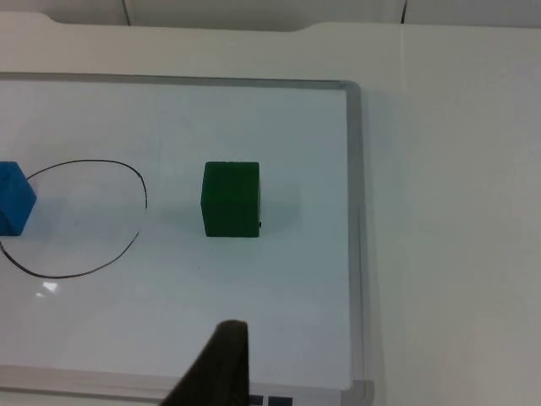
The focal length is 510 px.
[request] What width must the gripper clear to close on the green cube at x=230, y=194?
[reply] 4.9 centimetres
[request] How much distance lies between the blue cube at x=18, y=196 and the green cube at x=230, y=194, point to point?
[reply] 19.2 centimetres
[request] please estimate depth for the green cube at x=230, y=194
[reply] 43.7 centimetres
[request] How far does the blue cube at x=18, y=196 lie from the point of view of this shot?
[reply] 46.2 centimetres
